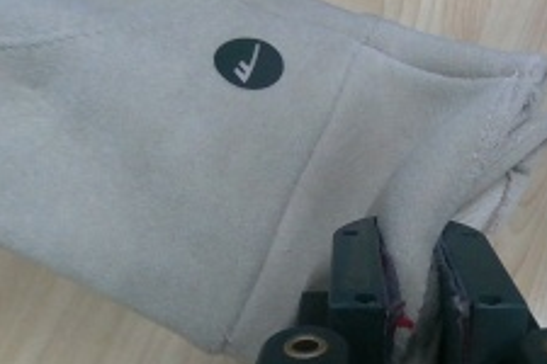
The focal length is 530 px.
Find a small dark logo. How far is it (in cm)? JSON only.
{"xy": [249, 61], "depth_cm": 17.0}
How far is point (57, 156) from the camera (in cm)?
14.6
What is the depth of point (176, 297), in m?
0.12
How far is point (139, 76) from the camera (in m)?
0.17
